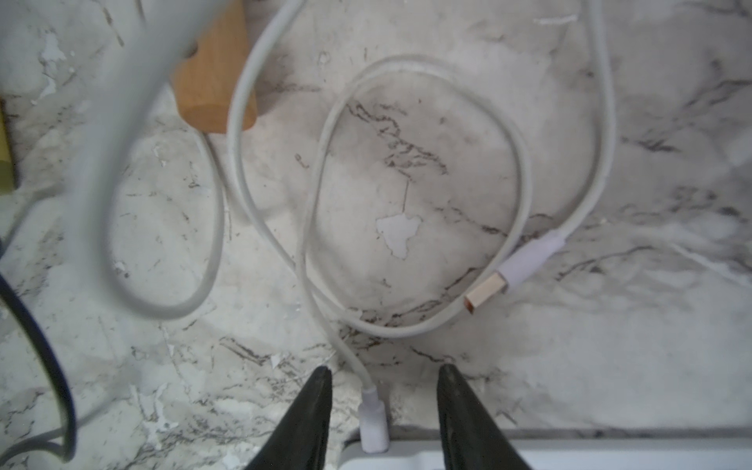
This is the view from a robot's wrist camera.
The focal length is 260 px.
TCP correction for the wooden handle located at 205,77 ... left: 0.051 m, up: 0.092 m
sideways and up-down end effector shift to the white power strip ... right: 0.068 m, down: 0.019 m
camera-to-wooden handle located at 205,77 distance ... 0.076 m
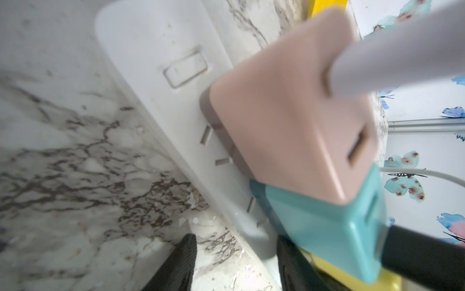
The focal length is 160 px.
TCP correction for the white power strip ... left: 0.036 m, up: 0.096 m
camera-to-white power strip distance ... 0.077 m
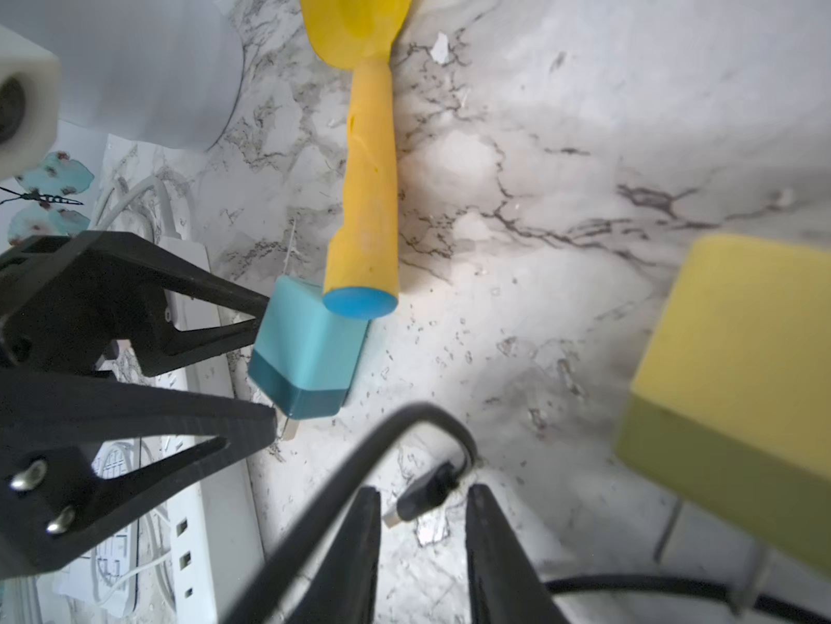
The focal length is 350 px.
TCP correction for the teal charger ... left: 0.040 m, up: 0.020 m
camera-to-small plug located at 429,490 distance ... 0.117 m
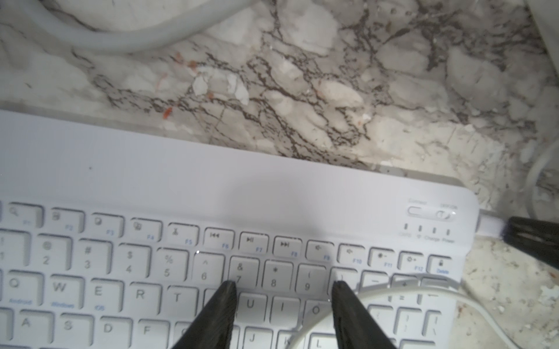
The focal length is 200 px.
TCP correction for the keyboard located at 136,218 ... left: 0.065 m, up: 0.033 m
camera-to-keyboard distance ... 0.087 m
